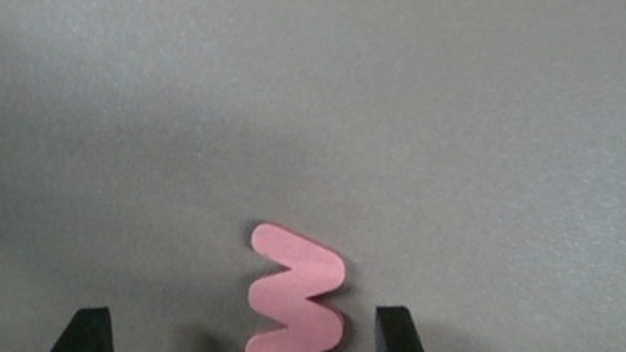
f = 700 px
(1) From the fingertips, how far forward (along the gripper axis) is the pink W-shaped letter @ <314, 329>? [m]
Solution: 0.014 m
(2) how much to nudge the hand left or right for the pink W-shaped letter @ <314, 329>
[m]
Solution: 0.017 m to the right
